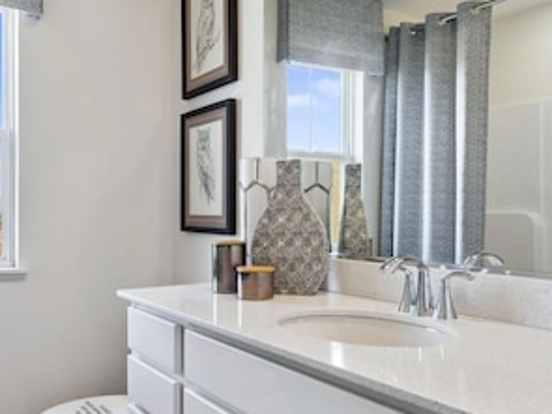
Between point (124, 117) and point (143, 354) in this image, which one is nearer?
point (143, 354)

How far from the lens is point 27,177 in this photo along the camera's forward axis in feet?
7.14

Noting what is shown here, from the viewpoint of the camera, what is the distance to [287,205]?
5.74ft

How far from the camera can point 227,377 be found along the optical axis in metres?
1.22

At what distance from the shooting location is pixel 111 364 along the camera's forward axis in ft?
7.87

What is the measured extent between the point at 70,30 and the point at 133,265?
3.73ft

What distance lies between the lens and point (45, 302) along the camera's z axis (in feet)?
7.30

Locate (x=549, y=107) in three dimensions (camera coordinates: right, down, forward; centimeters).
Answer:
(61, -23, 127)

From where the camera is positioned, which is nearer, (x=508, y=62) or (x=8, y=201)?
(x=508, y=62)

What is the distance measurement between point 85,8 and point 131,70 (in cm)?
35

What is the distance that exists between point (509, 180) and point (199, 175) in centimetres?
138

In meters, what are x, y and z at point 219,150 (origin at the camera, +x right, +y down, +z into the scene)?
(-0.25, -0.24, 2.21)

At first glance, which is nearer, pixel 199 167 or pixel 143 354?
pixel 143 354

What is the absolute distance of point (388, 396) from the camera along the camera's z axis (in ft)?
2.86

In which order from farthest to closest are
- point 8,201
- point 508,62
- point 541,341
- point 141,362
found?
point 8,201
point 141,362
point 508,62
point 541,341

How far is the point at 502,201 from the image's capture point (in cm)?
136

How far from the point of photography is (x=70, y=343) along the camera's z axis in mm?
2289

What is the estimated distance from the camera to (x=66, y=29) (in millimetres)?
2277

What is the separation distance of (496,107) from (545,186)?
231 millimetres

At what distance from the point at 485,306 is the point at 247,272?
0.64m

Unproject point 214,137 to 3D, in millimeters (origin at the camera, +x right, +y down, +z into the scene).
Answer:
(-281, -302, 2248)

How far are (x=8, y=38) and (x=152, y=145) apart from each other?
2.63 feet

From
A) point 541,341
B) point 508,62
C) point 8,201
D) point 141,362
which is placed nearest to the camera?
point 541,341
